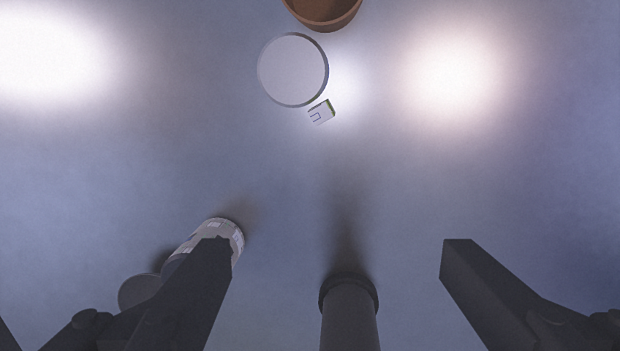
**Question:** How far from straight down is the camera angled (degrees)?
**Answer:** 18

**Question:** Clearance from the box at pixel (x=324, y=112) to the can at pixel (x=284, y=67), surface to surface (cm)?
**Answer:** 0.6

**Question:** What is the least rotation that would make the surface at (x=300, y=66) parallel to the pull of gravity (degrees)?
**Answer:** 90

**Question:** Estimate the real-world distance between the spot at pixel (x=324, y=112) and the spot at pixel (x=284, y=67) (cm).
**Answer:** 7.2

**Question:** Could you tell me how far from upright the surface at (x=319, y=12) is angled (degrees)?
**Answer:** 90

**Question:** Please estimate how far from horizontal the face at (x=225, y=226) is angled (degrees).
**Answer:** 90

